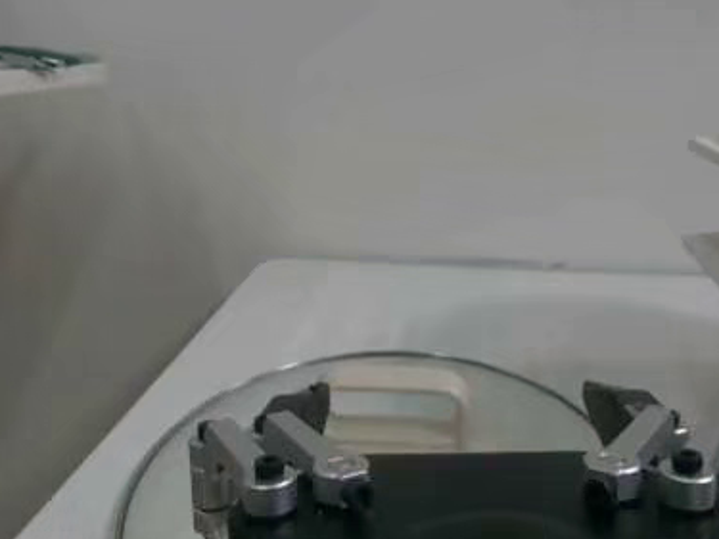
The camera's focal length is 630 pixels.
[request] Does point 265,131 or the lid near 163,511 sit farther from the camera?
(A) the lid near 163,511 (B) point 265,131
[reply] B
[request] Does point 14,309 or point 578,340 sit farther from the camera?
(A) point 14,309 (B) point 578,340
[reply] A
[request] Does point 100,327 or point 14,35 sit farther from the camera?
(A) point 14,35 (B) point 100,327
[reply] B
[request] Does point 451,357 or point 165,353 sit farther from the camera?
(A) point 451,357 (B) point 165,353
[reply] B
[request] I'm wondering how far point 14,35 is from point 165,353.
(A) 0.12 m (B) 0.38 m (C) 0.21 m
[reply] B
